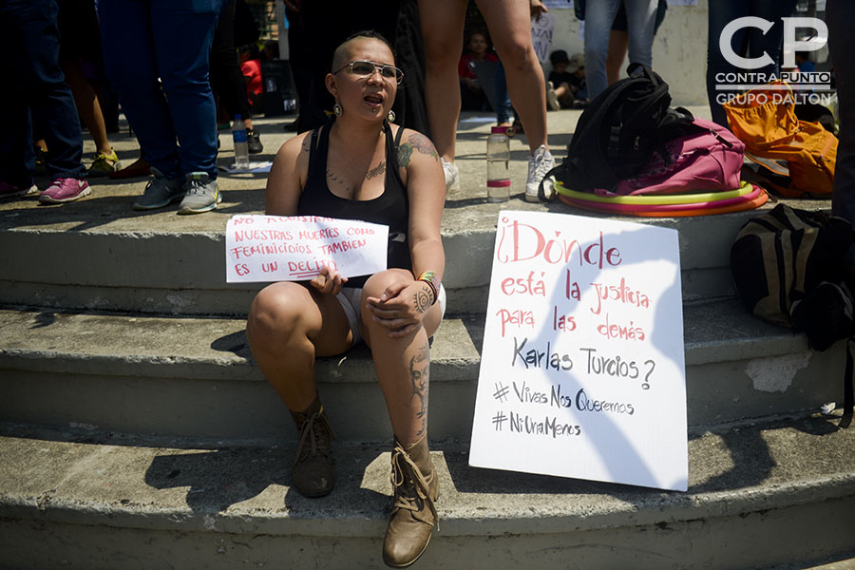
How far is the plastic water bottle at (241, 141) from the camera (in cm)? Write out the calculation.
Edges: (238, 119), (242, 170)
True span ≈ 33.9 cm
Apparent span = sqrt((242 - 238)^2 + (170 - 119)^2) = 51 px
Focal length ≈ 640 px
Depth = focal length * true span / apparent span = 640 * 33.9 / 51 = 425.4 cm
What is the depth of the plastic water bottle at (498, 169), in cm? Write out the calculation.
Edges: (498, 126), (498, 202)
True span ≈ 34.8 cm
Apparent span = 202 - 126 = 76 px
Depth = focal length * true span / apparent span = 640 * 34.8 / 76 = 293.1 cm
